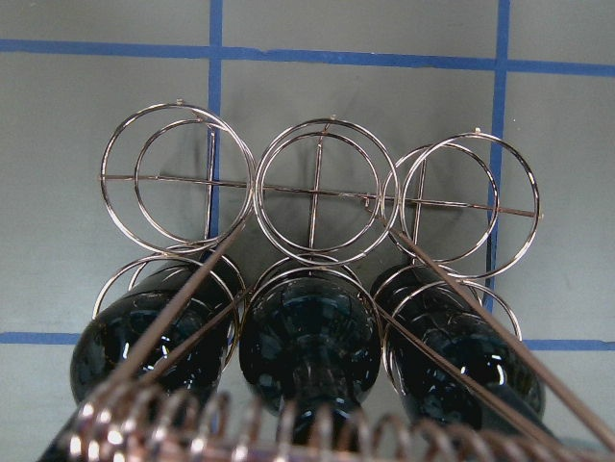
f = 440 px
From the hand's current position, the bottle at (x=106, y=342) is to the left.
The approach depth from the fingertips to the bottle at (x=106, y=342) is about 0.052 metres.
